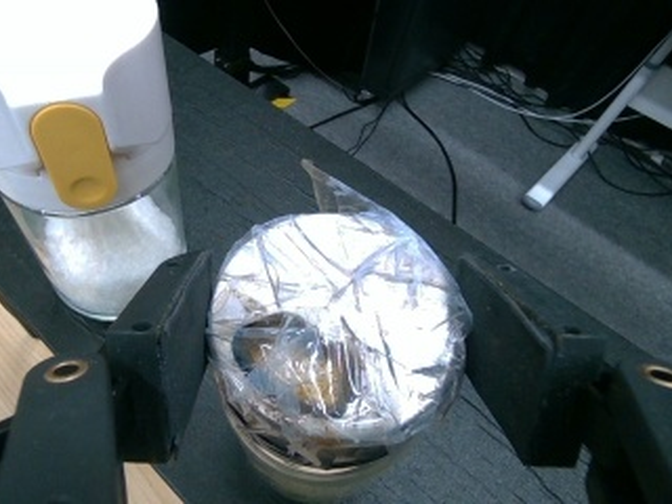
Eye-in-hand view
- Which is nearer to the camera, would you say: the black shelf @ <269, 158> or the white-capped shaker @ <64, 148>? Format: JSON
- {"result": "white-capped shaker"}
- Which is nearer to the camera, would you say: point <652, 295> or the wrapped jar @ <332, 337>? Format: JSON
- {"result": "wrapped jar @ <332, 337>"}
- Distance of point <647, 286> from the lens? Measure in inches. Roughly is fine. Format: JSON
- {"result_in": 57}
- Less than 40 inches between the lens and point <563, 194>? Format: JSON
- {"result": false}
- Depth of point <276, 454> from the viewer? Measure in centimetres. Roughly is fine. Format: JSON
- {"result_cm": 8}
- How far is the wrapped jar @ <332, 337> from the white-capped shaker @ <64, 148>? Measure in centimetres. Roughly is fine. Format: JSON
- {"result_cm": 8}
